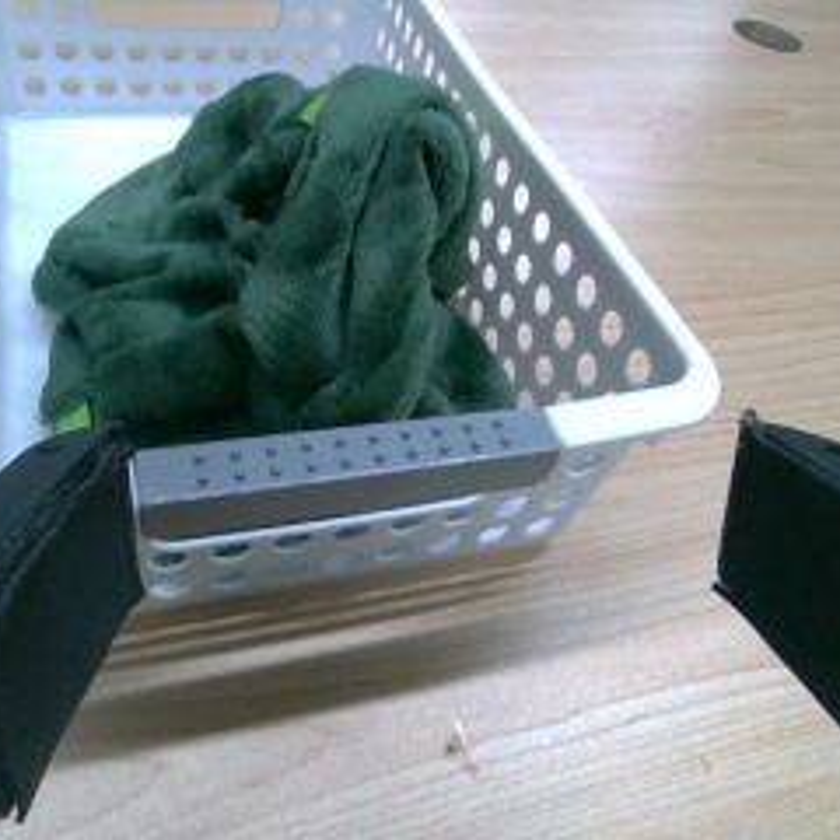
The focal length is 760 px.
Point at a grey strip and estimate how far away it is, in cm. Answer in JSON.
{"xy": [344, 474], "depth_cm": 13.7}
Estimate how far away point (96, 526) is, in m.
0.085
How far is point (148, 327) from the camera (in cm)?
20.2
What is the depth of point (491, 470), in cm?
14.9
